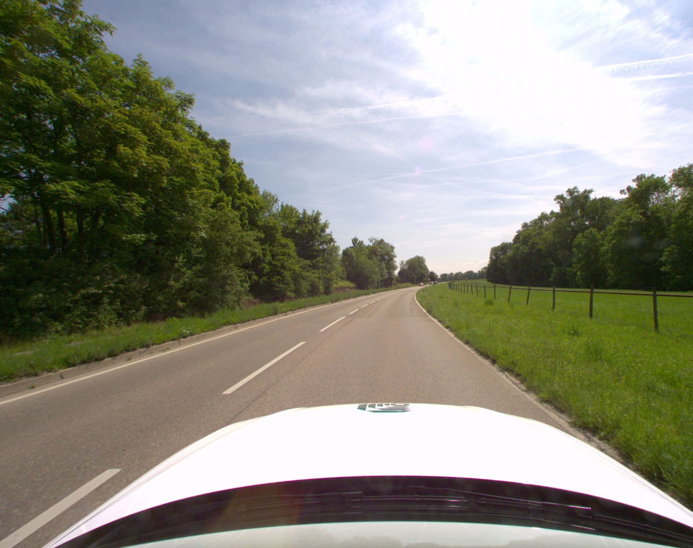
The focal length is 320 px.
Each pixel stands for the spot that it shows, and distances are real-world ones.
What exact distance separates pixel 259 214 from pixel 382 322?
18761 mm

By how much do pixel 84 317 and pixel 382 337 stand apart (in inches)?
380

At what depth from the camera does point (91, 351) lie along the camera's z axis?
684cm

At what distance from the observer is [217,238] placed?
56.9 feet

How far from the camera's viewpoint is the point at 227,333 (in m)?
10.8

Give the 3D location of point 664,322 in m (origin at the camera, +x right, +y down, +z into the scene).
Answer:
(10.70, 1.60, 9.59)

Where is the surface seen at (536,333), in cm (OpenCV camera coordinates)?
(517, 160, 810)

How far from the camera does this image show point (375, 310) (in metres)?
17.4

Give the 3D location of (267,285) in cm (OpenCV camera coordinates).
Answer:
(-610, 87, 2600)

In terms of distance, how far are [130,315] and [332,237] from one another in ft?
104

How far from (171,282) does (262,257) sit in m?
12.0

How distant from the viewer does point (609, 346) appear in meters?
5.83

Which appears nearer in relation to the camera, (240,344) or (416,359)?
(416,359)

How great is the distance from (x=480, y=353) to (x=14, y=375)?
8.12 meters

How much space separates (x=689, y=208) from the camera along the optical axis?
50880 millimetres

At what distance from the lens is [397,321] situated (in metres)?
12.3

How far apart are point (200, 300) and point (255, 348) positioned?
11278mm

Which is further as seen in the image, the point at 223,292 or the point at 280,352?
the point at 223,292

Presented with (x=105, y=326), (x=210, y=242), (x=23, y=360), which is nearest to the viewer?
(x=23, y=360)

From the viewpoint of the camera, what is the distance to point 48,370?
19.9ft

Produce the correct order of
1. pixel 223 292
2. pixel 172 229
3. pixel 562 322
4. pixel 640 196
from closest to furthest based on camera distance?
pixel 562 322 → pixel 172 229 → pixel 223 292 → pixel 640 196

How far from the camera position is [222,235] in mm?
18686

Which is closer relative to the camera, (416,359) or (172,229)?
(416,359)
